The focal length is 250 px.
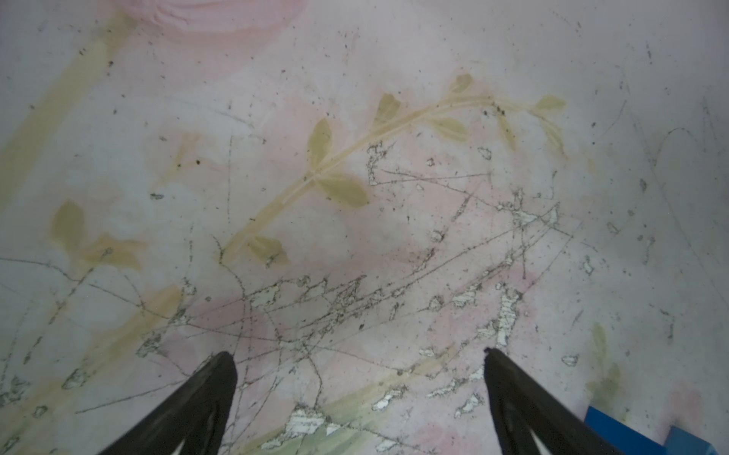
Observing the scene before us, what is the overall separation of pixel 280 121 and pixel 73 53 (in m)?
0.089

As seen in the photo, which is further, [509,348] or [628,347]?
[628,347]

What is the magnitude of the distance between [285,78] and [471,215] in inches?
5.15

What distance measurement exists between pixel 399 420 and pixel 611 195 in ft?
0.708

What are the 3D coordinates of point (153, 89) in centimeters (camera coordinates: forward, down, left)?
(11.9, -5.8, 9.6)

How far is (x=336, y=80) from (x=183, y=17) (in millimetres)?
78

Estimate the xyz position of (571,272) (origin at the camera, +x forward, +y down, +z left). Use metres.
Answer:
(0.180, 0.034, -0.150)

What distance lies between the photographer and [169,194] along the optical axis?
11.8 cm

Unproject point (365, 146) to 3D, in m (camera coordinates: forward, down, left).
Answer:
(0.145, -0.039, -0.003)

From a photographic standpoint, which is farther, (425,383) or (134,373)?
(425,383)

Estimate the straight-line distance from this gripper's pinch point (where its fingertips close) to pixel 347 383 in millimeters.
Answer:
50

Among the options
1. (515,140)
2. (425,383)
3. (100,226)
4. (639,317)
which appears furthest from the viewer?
(639,317)

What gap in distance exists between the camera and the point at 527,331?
0.167 m

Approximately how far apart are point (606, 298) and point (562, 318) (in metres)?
0.045

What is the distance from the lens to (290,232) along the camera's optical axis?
13.1cm

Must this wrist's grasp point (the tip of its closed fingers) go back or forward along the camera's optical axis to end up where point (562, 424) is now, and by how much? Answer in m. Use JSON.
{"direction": "back", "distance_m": 0.033}

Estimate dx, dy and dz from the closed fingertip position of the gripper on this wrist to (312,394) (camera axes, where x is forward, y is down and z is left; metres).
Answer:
(0.034, 0.032, 0.024)

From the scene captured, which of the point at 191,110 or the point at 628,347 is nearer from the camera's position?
the point at 191,110

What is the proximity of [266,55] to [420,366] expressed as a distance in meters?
0.180

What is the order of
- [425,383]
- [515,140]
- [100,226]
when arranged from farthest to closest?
1. [515,140]
2. [425,383]
3. [100,226]

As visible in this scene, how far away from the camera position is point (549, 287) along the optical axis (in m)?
0.174

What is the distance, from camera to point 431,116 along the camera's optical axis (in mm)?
157

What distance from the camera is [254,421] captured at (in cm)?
12.2

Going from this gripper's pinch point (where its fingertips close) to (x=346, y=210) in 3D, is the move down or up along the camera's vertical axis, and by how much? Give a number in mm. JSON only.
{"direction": "up", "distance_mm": 56}

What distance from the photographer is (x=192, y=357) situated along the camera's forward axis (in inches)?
4.60

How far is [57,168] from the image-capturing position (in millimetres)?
108

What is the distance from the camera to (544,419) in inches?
2.60
